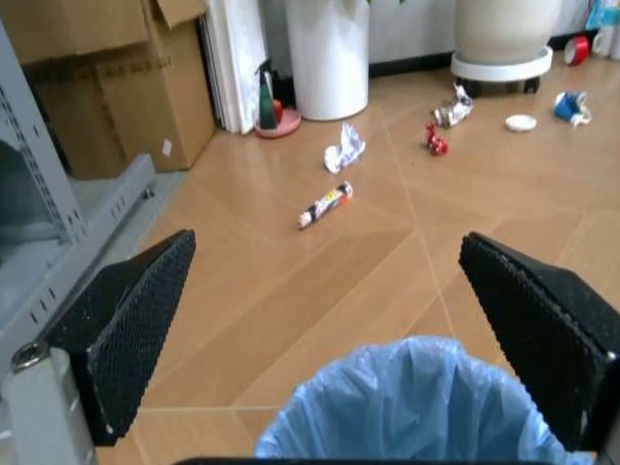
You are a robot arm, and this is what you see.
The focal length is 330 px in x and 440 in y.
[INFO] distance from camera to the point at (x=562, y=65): 1.64 meters
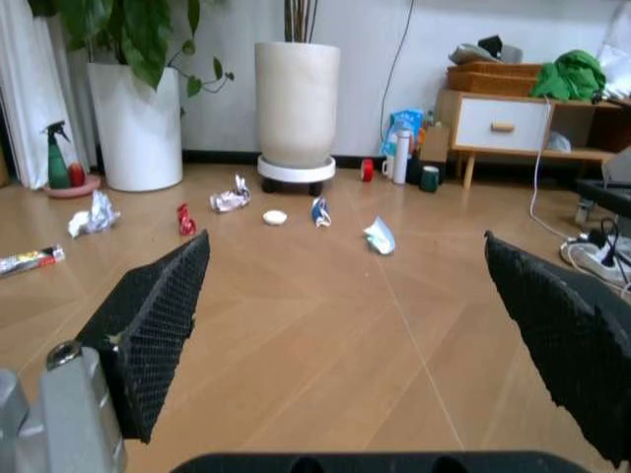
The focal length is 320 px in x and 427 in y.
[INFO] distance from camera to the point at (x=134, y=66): 1.26 meters
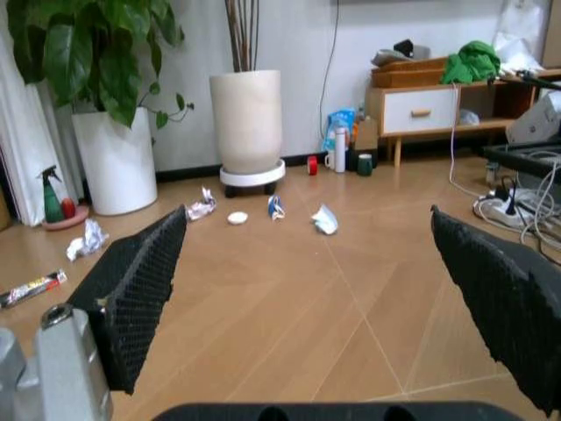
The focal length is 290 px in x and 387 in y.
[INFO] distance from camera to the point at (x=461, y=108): 2.06 meters
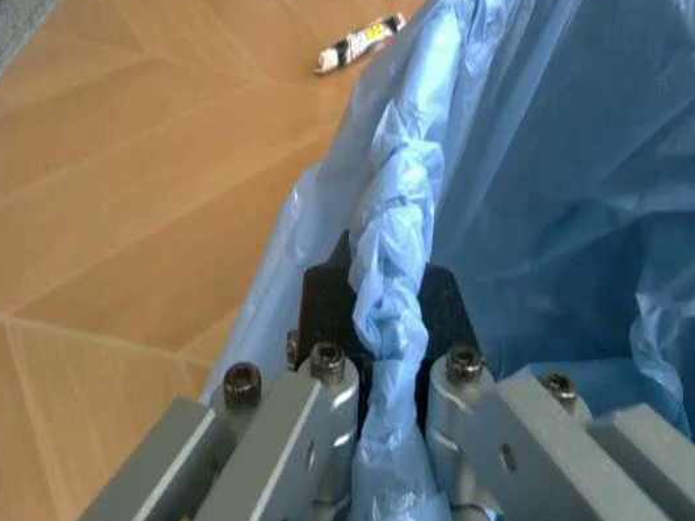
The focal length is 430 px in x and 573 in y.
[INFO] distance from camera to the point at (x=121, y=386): 0.44 meters
